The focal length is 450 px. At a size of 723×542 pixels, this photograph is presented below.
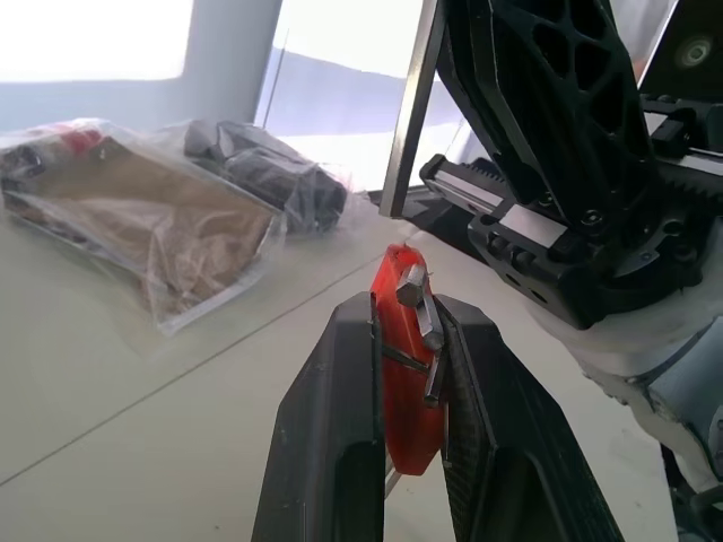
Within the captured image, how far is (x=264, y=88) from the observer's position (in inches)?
40.29

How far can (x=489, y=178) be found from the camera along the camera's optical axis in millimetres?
133

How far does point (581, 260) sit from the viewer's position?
0.343ft

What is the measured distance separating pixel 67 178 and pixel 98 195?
1.42 inches

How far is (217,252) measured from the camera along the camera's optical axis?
16.10 inches

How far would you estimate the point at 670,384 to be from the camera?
154 millimetres

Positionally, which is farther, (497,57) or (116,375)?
(116,375)

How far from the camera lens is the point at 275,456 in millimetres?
62

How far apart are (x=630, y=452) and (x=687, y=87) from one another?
0.436 metres

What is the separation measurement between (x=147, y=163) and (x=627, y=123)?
46.6 centimetres

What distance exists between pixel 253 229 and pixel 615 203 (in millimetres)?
378

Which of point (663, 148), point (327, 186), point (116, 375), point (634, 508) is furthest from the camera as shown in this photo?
point (327, 186)

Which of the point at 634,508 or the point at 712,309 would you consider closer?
the point at 712,309

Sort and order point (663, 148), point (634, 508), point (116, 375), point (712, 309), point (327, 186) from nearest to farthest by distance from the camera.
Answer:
point (663, 148) → point (712, 309) → point (116, 375) → point (634, 508) → point (327, 186)

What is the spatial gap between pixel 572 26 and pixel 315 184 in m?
0.480

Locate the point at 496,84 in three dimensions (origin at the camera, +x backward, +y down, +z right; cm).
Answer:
(-8.0, -3.4, 2.5)

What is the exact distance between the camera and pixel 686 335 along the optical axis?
0.137 metres

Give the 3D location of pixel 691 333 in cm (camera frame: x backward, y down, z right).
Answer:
(-13.7, 1.9, 10.3)

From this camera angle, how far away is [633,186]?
0.099 meters

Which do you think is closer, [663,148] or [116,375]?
[663,148]

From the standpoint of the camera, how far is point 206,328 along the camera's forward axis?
36.9 cm

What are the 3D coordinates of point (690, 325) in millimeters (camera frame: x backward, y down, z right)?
(-132, 16, 99)

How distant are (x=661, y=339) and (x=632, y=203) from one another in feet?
0.195
